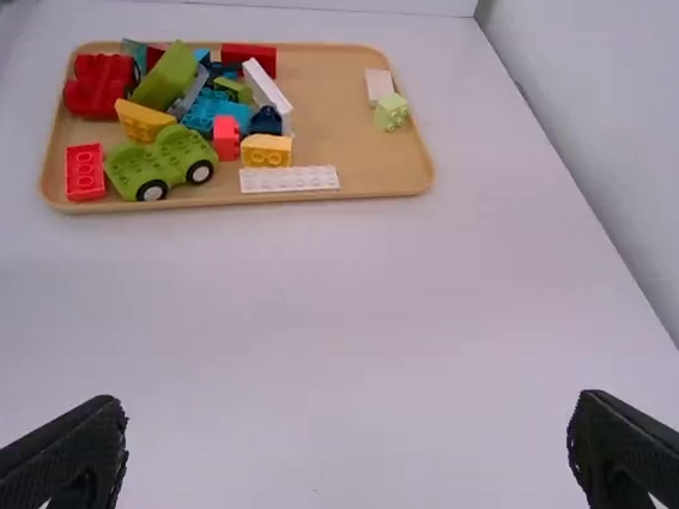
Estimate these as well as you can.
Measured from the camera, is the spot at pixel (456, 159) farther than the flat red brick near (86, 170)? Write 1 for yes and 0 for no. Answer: 1
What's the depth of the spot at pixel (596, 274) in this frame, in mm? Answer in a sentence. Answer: The spot at pixel (596, 274) has a depth from the camera of 456mm.
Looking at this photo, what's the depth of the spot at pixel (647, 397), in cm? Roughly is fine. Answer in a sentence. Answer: The spot at pixel (647, 397) lies at roughly 38cm from the camera.
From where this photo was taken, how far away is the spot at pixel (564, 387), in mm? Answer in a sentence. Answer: The estimated depth of the spot at pixel (564, 387) from the camera is 379mm.
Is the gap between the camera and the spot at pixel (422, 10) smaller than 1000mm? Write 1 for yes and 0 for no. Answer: 1
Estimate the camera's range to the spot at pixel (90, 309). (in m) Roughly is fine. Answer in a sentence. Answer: Along the camera's viewing axis, the spot at pixel (90, 309) is 0.37m out.
